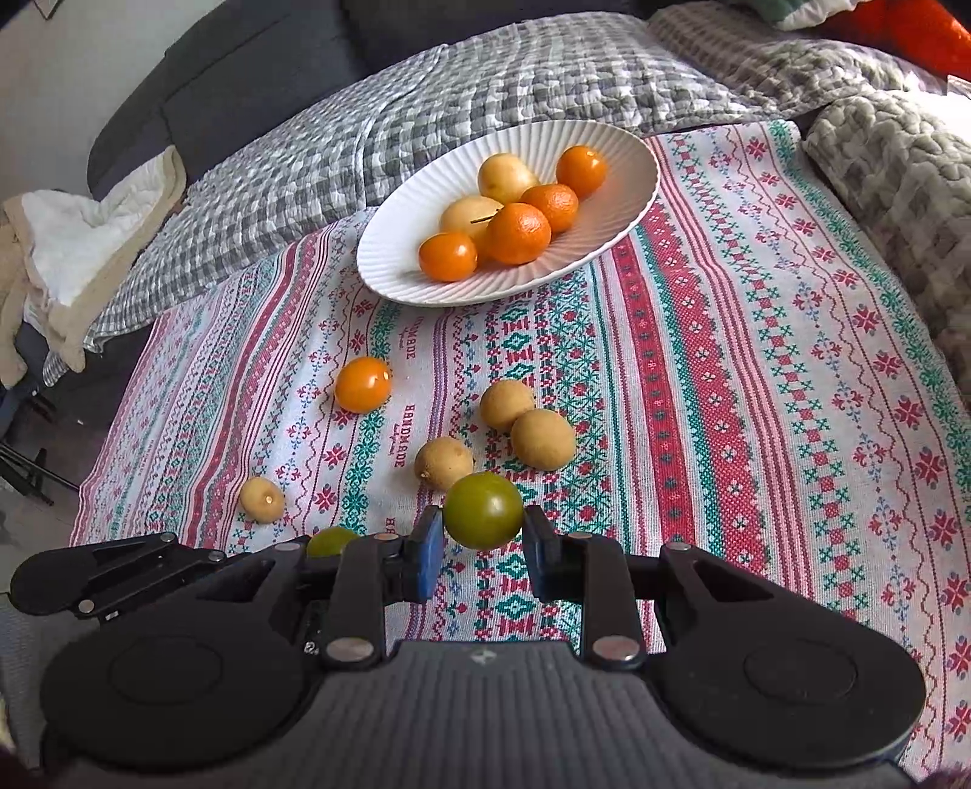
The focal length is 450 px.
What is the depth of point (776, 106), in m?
0.24
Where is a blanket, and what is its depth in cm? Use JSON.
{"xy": [757, 392], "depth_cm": 17.6}
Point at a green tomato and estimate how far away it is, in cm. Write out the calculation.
Position in the image: (483, 505)
Opposite edges: (483, 472), (483, 550)
Size in pixels = 550 - 472 = 78 px
Actual size: about 2.4 cm
Distance = focal length * actual size / size in pixels = 450 * 2.4 / 78 = 13.8 cm
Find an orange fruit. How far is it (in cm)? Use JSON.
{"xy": [558, 201], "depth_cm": 24.8}
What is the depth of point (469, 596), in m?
0.18
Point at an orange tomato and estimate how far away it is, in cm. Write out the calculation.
Position in the image: (362, 387)
Opposite edges: (362, 357), (362, 413)
Size in pixels = 413 - 357 = 56 px
Actual size: about 3.2 cm
Distance = focal length * actual size / size in pixels = 450 * 3.2 / 56 = 25.7 cm
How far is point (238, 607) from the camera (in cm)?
6.1
